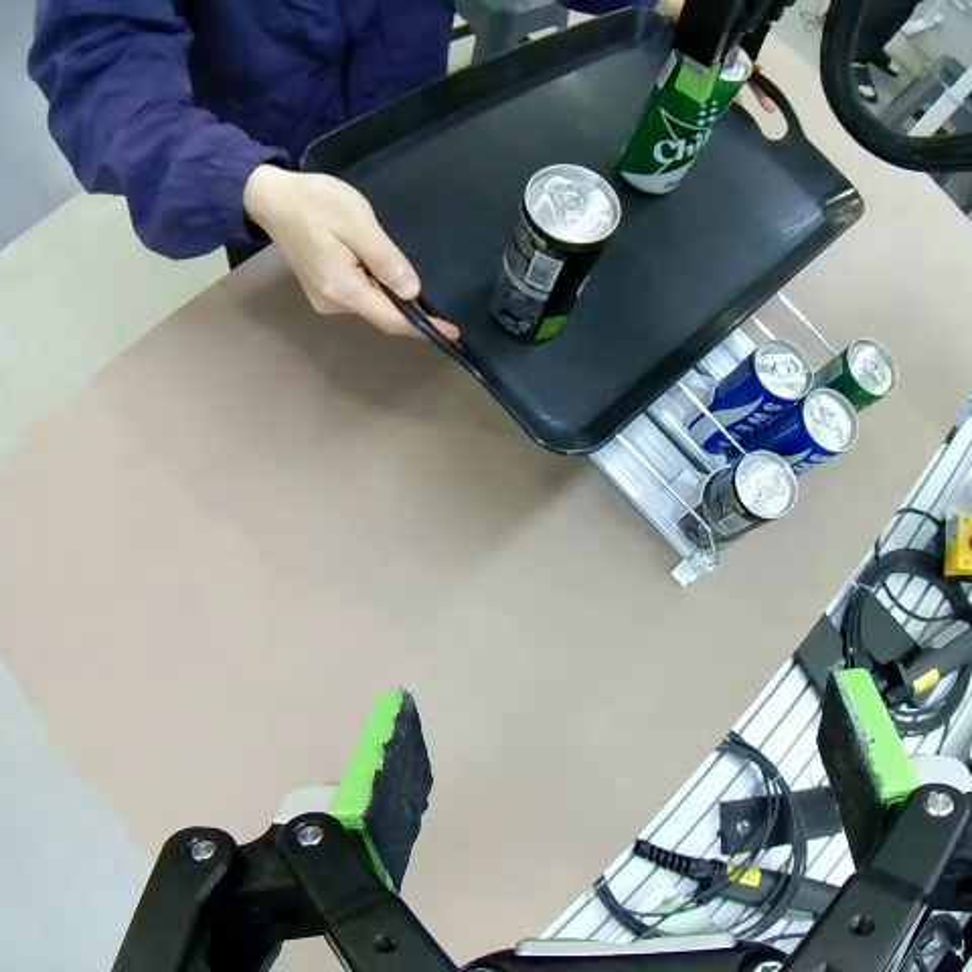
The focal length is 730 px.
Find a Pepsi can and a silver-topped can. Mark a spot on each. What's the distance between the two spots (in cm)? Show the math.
Pepsi can: pixel (772, 379), depth ≈ 53.2 cm
Silver-topped can: pixel (750, 495), depth ≈ 52.1 cm
Difference in the image plane ≈ 8.9 cm
Depth difference = 53.2 - 52.1 = 1.1 cm
Distance = √(difference in the image plane² + depth difference²) = √(8.9² + 1.1²) = 9.0 cm
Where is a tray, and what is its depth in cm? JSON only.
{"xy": [442, 160], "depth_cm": 51.0}
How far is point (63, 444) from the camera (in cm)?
52.0
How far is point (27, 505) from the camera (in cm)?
50.0
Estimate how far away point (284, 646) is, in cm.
53.0
